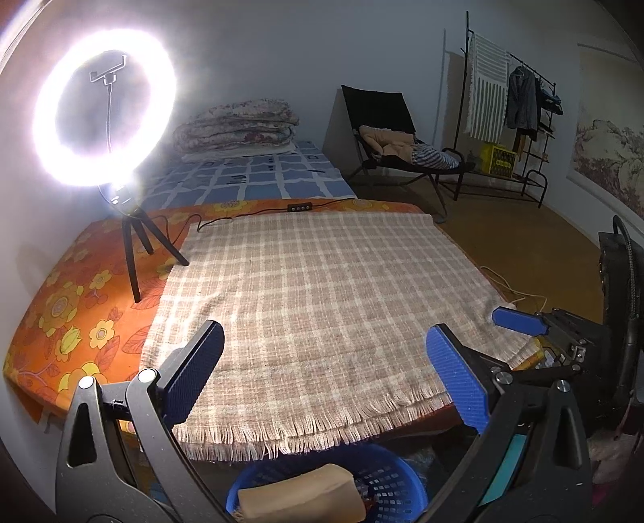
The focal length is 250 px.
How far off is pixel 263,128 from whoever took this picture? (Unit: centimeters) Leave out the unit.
123.0

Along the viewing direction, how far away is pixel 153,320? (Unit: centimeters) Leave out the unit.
32.0

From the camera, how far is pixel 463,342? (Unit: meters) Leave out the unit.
0.336

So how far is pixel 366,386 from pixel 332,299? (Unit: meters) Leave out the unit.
0.159

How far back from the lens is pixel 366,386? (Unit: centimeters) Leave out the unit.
27.9

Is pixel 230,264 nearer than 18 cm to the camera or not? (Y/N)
N

